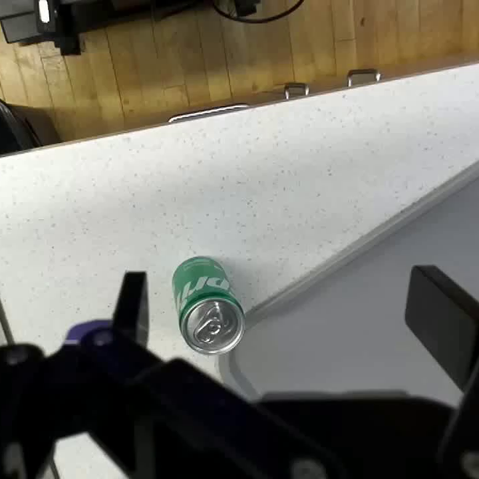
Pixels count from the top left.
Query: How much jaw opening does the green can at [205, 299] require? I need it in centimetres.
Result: 5.3 cm
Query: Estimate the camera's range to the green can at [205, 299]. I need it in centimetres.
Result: 41.9 cm
